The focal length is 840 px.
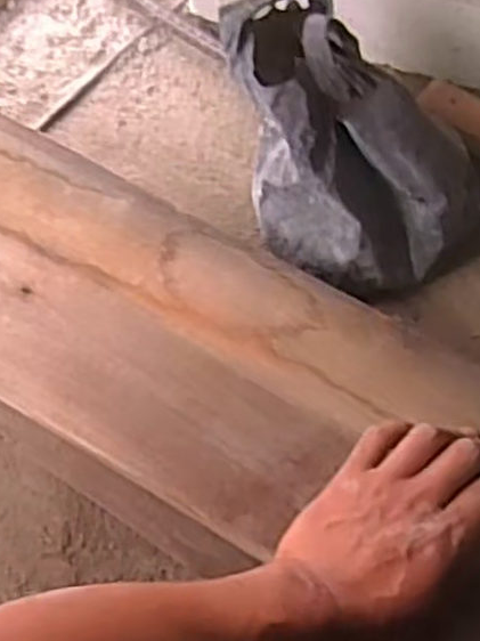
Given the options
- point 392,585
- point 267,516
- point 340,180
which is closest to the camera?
point 392,585

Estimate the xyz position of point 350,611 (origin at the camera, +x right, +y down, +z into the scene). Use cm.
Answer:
(6.0, 15.8, 46.2)

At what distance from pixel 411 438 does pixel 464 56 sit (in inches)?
15.29

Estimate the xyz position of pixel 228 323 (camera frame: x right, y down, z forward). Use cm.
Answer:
(-0.8, 0.2, 58.0)

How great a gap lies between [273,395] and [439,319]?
186mm

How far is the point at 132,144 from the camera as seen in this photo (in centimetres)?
75.1

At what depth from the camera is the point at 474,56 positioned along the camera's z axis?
72.6cm

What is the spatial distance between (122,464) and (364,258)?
24.0cm

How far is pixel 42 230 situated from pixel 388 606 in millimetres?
350

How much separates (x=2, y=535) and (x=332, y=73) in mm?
398

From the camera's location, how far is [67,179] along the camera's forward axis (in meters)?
0.629

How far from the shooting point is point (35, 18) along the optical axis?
812 mm

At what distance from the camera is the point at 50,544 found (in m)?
0.611

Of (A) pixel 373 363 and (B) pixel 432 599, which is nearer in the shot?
(B) pixel 432 599

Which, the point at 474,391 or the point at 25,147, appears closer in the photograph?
the point at 474,391

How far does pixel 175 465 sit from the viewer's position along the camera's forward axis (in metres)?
0.547

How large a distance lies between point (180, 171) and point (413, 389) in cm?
30.1

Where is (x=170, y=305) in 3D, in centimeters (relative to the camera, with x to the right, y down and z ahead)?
(-4.9, -1.1, 58.8)

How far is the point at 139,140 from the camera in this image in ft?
2.470

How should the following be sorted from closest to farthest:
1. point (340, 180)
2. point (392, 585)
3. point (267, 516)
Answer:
point (392, 585)
point (267, 516)
point (340, 180)

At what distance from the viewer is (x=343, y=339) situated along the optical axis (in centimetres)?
57.5

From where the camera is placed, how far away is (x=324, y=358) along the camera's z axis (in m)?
0.571

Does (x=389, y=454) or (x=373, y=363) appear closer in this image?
(x=389, y=454)
